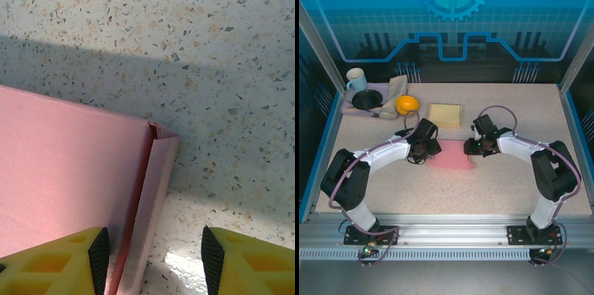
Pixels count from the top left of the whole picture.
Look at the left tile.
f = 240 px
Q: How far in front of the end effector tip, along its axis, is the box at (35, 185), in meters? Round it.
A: 0.02 meters along the approach axis.
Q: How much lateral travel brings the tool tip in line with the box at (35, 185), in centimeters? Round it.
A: Looks like 5 centimeters to the left.
